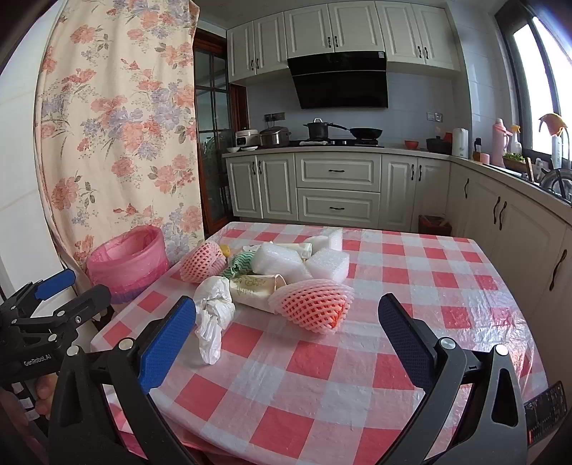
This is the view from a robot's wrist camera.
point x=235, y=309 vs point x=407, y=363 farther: Point x=235, y=309
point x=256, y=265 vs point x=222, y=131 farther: Point x=222, y=131
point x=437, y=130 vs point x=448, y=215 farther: Point x=437, y=130
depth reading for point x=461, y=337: 23.7 cm
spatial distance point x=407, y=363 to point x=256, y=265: 31.6 cm
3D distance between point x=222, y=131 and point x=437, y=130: 235.1 cm
